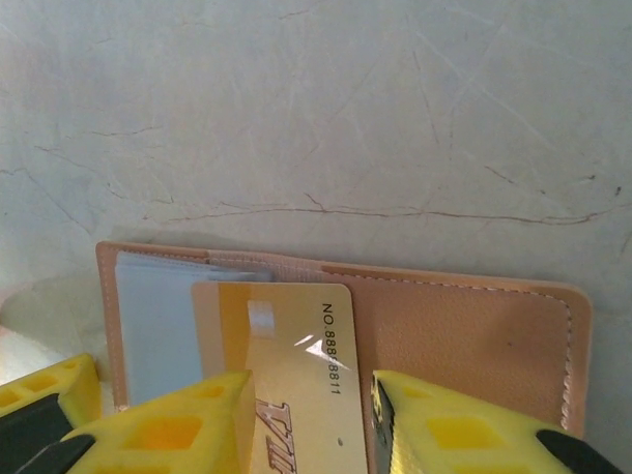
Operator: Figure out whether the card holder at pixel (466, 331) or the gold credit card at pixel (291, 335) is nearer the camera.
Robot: the card holder
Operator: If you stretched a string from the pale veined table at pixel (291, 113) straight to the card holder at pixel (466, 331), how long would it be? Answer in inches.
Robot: 2.9 in
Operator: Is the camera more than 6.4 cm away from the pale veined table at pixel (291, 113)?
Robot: yep
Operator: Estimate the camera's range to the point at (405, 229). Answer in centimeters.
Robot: 10.1 cm
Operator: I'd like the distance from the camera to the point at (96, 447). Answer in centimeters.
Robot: 6.0 cm
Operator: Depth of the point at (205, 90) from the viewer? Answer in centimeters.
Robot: 12.8 cm
